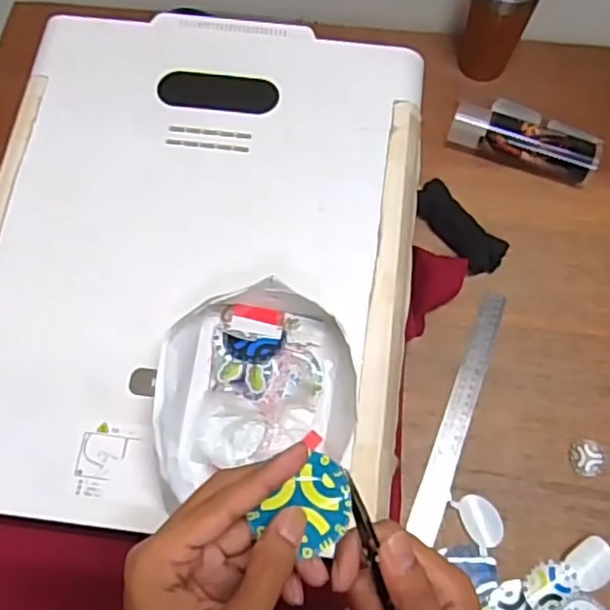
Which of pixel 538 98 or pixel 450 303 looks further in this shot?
pixel 538 98

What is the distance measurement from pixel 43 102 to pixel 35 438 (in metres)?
0.339

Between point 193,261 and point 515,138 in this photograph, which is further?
point 515,138

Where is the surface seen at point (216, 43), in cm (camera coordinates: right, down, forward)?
(-9.3, -27.5, 68.8)

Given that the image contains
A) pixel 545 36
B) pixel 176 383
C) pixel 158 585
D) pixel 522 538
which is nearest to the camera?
pixel 158 585

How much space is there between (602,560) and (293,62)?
59.6 cm

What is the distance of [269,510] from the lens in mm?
336

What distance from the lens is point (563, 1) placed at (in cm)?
97.5

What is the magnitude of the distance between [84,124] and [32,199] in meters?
0.093

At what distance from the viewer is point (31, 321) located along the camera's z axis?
0.583 metres

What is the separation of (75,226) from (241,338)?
20.0cm

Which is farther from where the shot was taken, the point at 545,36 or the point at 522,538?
the point at 545,36

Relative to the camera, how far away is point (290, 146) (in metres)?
0.642

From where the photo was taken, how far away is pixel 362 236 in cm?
60.7

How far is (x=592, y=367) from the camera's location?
0.735 metres

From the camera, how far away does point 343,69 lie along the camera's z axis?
0.669 metres

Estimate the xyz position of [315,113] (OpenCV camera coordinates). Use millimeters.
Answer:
(10, -191, 653)

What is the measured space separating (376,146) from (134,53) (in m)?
0.273

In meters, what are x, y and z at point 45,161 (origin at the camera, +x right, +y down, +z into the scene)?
(-0.254, -0.141, 0.642)

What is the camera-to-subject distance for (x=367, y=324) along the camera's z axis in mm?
580

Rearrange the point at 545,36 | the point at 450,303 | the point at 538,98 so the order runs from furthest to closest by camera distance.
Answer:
the point at 545,36 > the point at 538,98 > the point at 450,303

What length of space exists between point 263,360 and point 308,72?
1.019 ft

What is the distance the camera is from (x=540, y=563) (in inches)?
26.06
